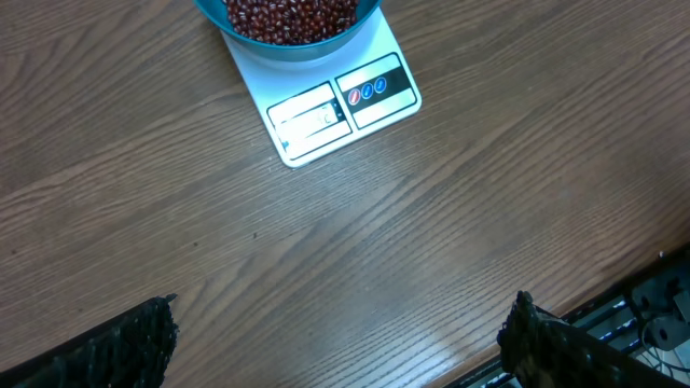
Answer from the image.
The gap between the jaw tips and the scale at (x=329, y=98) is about 277 millimetres.
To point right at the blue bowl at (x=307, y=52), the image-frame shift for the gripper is up.
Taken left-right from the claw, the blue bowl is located 30 millimetres to the left.
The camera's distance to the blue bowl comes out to 277 millimetres.
